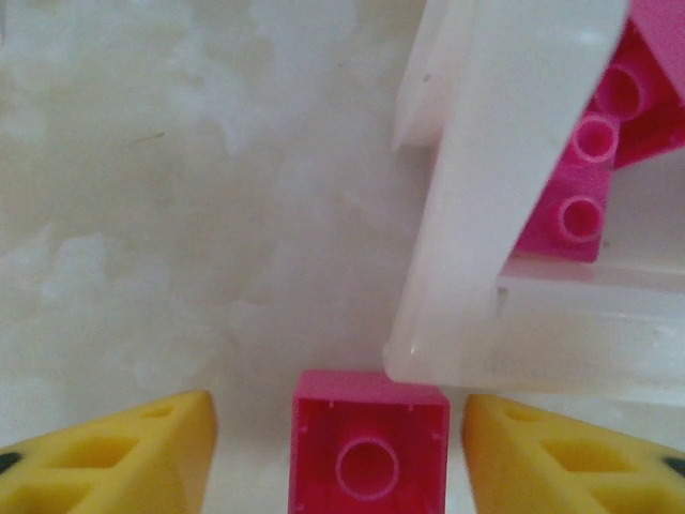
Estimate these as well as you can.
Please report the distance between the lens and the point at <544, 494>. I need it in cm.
6.1

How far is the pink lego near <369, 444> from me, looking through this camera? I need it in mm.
89

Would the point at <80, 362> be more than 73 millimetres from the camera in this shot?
yes

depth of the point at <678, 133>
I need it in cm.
7.9

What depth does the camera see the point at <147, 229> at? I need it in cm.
10.9

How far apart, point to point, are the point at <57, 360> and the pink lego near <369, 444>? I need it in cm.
8.3

